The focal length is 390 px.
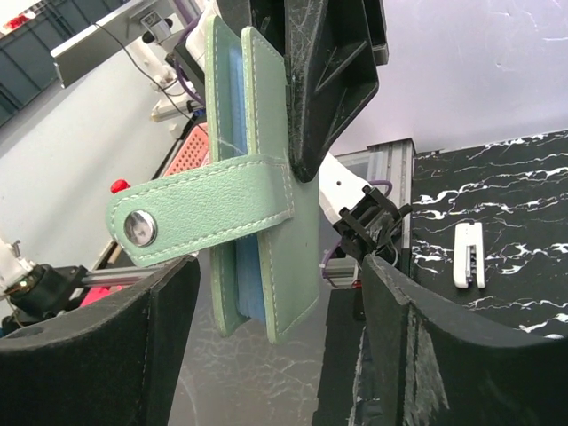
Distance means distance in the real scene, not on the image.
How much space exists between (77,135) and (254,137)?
2.553 m

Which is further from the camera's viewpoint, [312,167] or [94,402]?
[312,167]

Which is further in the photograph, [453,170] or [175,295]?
[453,170]

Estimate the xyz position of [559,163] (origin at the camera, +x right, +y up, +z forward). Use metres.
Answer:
(0.443, 0.079, 0.597)

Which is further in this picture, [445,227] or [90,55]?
[90,55]

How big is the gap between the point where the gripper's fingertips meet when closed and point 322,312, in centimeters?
47.9

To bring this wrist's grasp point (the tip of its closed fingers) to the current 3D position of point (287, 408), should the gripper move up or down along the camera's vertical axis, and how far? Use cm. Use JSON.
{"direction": "down", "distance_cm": 24.9}

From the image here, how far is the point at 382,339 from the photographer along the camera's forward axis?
0.369ft

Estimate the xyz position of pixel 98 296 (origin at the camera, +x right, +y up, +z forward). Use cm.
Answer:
(-45.3, -20.4, 94.9)

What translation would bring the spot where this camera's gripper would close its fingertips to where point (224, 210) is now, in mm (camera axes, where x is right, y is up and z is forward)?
(-16, 20, -31)

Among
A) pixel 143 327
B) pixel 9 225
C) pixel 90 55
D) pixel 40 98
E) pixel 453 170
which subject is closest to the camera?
pixel 143 327

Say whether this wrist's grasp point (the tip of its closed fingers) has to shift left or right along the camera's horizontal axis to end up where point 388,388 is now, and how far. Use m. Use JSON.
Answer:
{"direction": "right", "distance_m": 0.031}

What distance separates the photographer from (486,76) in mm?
655

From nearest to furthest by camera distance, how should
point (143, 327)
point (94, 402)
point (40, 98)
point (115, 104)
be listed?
1. point (94, 402)
2. point (143, 327)
3. point (40, 98)
4. point (115, 104)

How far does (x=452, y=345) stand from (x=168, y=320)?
79mm

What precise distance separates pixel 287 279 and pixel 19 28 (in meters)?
2.638

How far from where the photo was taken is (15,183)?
202.6cm

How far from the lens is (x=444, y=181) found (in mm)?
680

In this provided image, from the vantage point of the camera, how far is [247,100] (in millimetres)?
127

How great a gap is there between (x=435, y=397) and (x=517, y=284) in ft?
1.694

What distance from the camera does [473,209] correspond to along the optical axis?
24.06 inches

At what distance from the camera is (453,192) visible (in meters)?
0.653

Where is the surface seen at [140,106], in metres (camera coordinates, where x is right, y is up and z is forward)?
(-1.009, 0.748, 2.751)

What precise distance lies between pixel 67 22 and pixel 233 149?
2.833 metres

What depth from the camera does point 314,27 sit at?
155mm

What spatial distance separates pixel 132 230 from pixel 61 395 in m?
0.059

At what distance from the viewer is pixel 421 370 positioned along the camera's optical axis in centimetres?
7.9
